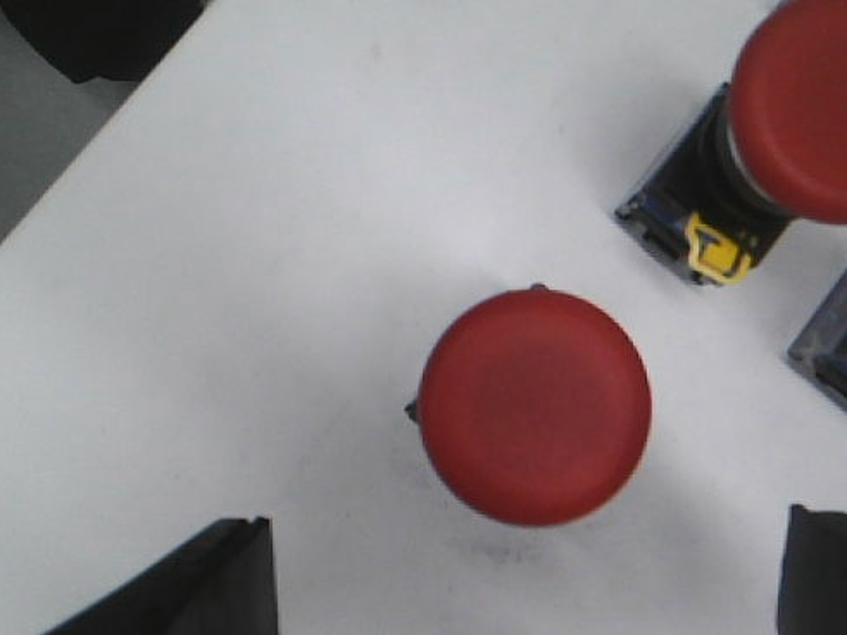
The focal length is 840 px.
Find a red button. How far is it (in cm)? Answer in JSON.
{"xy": [535, 406], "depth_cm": 13.5}
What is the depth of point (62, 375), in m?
0.197
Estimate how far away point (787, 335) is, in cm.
21.8
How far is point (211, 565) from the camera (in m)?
0.095
